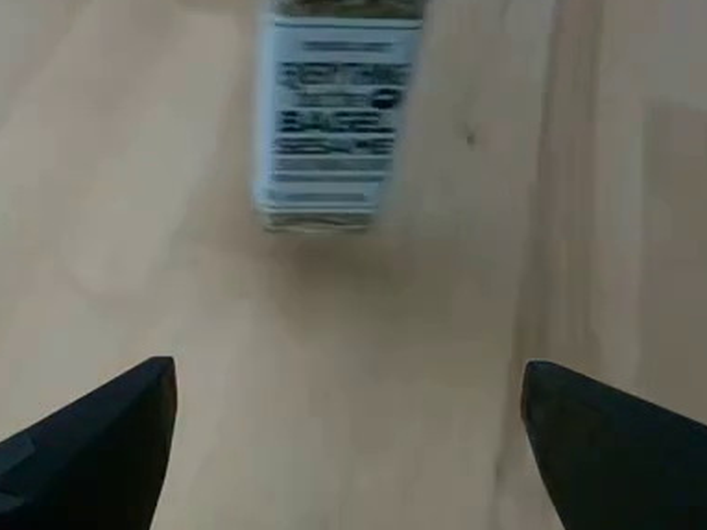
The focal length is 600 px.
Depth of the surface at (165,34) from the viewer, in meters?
0.291 m
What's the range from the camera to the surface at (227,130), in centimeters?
26.7 cm
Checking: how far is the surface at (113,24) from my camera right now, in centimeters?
29.1 cm
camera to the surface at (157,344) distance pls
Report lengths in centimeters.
21.6 cm
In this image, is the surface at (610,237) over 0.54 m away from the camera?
Nope
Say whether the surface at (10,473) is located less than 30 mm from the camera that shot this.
Nope
